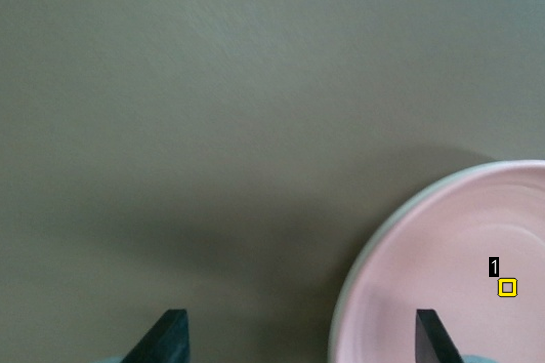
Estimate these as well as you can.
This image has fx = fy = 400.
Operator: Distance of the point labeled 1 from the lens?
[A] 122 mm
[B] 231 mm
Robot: [B] 231 mm
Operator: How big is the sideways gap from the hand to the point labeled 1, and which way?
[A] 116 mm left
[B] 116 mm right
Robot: [B] 116 mm right
